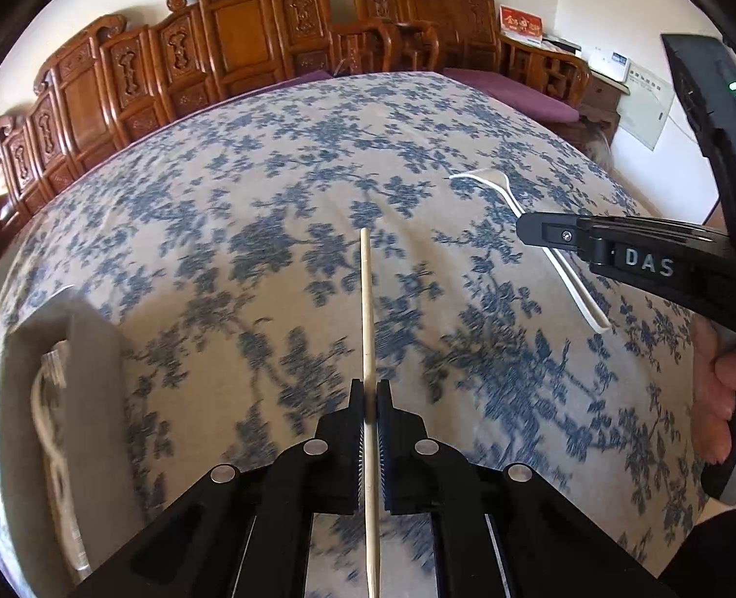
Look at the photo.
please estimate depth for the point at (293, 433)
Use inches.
The depth is 5.0 inches.
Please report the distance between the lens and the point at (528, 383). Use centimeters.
I'd estimate 13.6 centimeters.
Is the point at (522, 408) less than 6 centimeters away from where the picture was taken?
no
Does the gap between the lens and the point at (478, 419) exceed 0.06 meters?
yes
